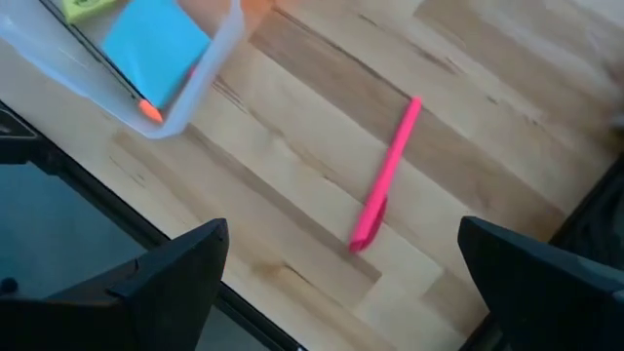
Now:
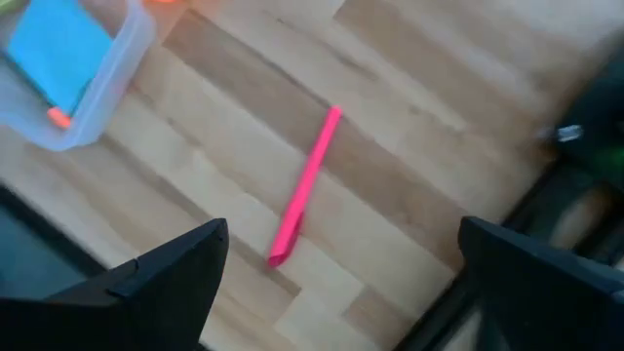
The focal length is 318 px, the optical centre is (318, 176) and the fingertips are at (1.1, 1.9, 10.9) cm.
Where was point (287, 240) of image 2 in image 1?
[369, 227]
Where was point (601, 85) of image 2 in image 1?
out of view
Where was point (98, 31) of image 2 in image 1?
[195, 31]
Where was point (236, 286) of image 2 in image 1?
[317, 272]
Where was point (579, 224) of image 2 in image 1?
out of view
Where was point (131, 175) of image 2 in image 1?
[213, 164]
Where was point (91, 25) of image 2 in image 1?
[188, 24]
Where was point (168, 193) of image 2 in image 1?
[249, 181]
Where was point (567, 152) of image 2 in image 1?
out of view
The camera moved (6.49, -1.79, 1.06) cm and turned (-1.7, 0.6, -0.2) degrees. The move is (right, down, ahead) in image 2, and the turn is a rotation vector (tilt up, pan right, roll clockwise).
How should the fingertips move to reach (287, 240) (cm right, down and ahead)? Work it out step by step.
Same point in image 1: (369, 227)
Lens distortion: small
With the camera's turn undone = (369, 227) rotated by (1.7, -0.6, 0.2) degrees = (365, 217)
Parallax in x = 365 - 287 = 78 px
Pixels from centre = 365 - 318 = 47 px
Depth = (focal length * move right - pixels from centre * move ahead) / parallax = (318 * 6.49 - 47 * 1.06) / 78 = (2063.82 - 49.82) / 78 = 2014 / 78 = 25.8 cm
Right of the camera = (x - centre x) * depth / focal length = (287 - 318) * 25.8 / 318 = -2.5 cm
Down from the camera = (y - centre y) * depth / focal length = (240 - 176) * 25.8 / 318 = 5.2 cm
From the fingertips = (right, down, depth) - fingertips = (-2.5, 5.2, 25.8) - (1.1, 1.9, 10.9) = (-3.6, 3.3, 14.9) cm
If I closed now, would that point be between the fingertips? no
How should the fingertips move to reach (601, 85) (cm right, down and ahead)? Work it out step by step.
Same point in image 1: out of view, so can't triangulate
Depth ~ 22.0 cm
Right of the camera ~ 19.8 cm
Down from the camera ~ -6.4 cm
From the fingertips = (right, down, depth) - fingertips = (19.8, -6.4, 22.0) - (1.1, 1.9, 10.9) = (18.7, -8.3, 11.1) cm
If I closed now, would that point be between the fingertips? no
